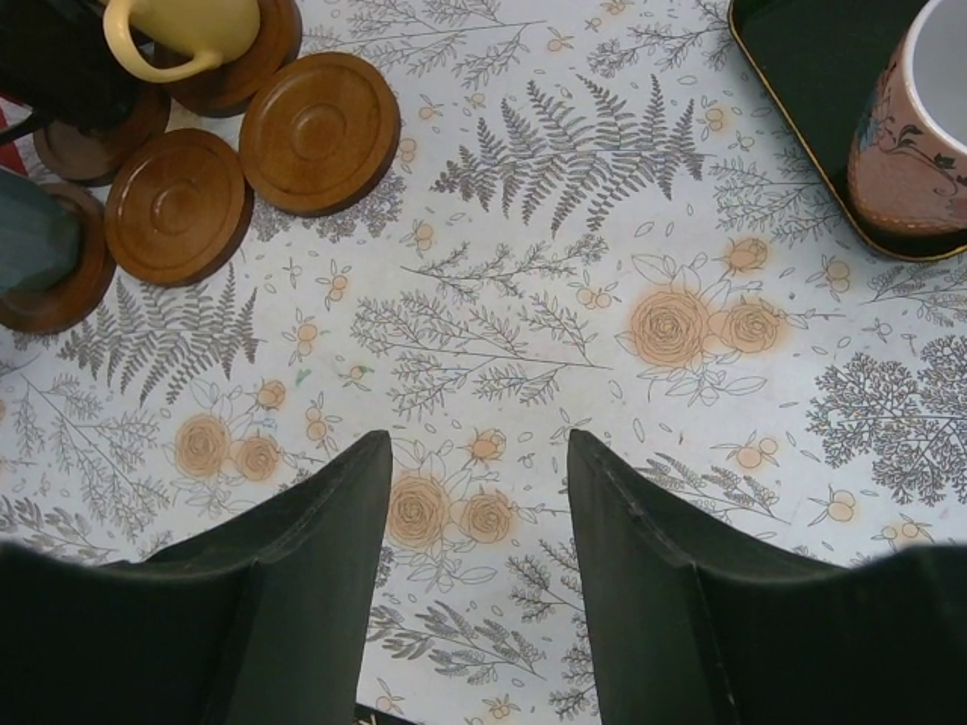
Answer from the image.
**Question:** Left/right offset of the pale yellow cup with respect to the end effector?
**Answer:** left 17.0 centimetres

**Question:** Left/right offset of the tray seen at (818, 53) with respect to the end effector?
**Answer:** right 18.1 centimetres

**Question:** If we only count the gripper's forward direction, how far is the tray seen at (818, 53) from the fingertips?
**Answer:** about 25.4 centimetres

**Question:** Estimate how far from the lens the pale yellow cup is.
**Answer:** about 36.8 centimetres

